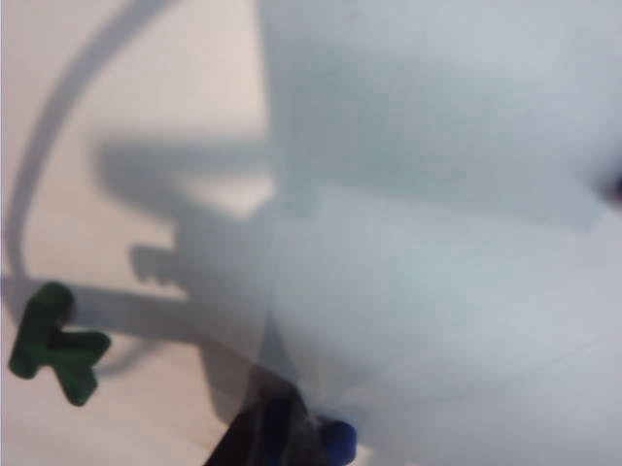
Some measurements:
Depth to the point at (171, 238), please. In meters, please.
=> 0.080
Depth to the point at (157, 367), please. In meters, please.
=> 0.102
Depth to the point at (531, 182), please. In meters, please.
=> 0.064
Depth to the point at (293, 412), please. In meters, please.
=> 0.088
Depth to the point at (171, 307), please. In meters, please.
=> 0.090
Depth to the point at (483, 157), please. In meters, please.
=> 0.063
